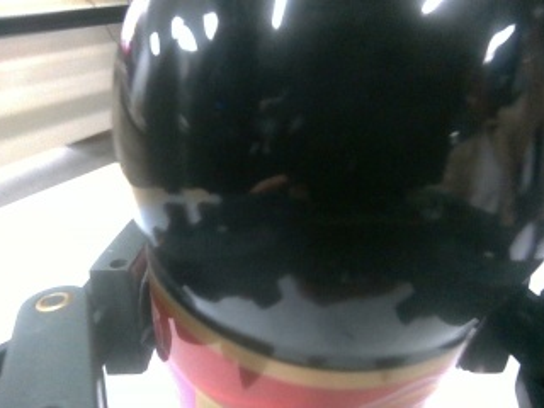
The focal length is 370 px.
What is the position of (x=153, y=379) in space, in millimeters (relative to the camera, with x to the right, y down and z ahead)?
(-59, 88, 181)

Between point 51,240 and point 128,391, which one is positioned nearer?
point 128,391

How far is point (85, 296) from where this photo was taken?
7.0 cm

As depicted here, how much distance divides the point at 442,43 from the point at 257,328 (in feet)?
0.160

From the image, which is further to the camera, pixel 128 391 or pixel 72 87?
pixel 72 87

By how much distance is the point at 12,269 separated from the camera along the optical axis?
24.1 cm

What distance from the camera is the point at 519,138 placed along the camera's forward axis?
4.6cm

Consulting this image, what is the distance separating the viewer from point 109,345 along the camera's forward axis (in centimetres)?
7.6

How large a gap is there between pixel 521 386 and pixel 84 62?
5.122ft

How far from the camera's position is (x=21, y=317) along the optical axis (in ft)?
0.206

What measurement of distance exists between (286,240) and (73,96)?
1547 mm

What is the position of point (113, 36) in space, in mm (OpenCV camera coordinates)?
(-610, -642, 1382)

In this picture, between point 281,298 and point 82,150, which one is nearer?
point 281,298

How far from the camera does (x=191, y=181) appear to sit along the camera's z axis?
0.170ft

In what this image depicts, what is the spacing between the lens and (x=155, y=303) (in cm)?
7.5

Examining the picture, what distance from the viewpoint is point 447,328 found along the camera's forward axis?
2.41 inches

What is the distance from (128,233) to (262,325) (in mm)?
46

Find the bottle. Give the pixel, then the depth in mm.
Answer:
(347, 170), 46 mm
